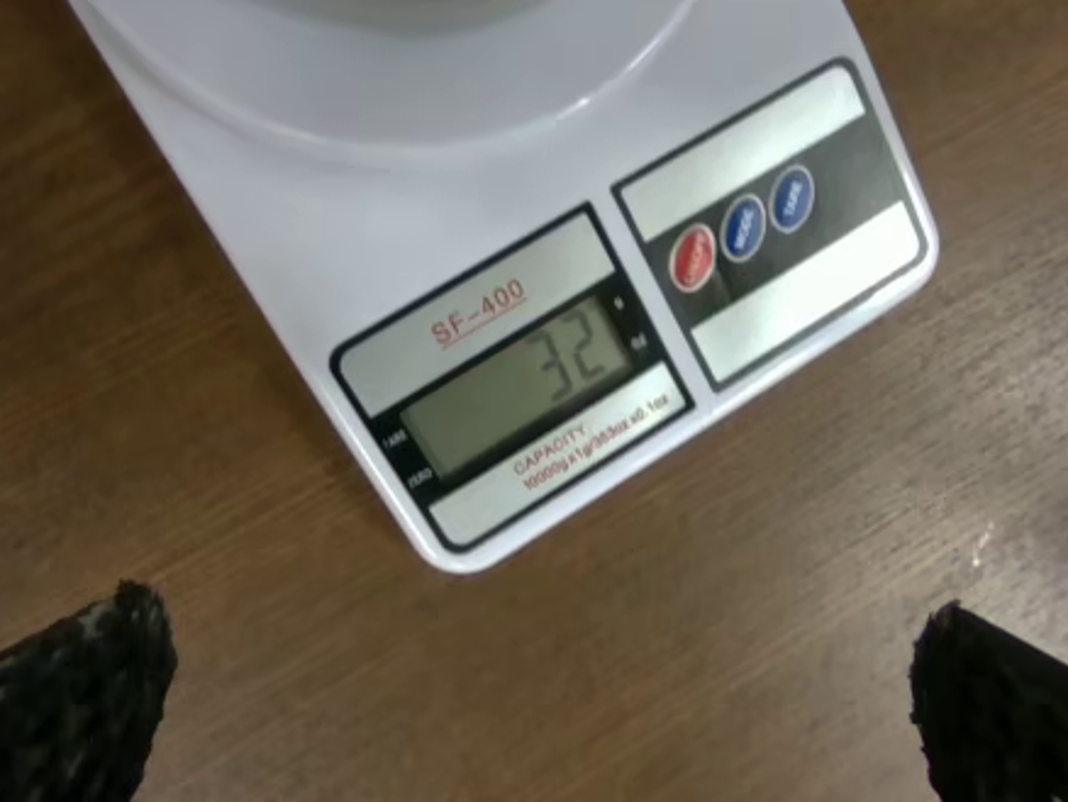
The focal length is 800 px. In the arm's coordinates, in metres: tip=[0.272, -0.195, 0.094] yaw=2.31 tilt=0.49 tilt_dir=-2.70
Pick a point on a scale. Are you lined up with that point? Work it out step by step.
Scale: at (552, 184)
Spot straight below the gripper: (491, 513)
Error right in the image ~ 0.012 m
Error up in the image ~ 0.074 m
Image right, in the arm's axes = (cos(yaw), sin(yaw)) = (cos(2.31), sin(2.31)) = (-0.674, 0.739)
Image up, in the arm's axes = (-sin(yaw), cos(yaw)) = (-0.739, -0.674)
Move = error right * image right + error up * image up = 0.012 * (-0.674, 0.739) + 0.074 * (-0.739, -0.674) = (-0.063, -0.041) m
New position = tip + move = (0.272, -0.195) + (-0.063, -0.041) = (0.209, -0.236) m
Distance to move = sqrt((-0.063)**2 + (-0.041)**2) = 0.075 m
Lined up (within 0.02 m)? 0.075 >= 0.02, so no
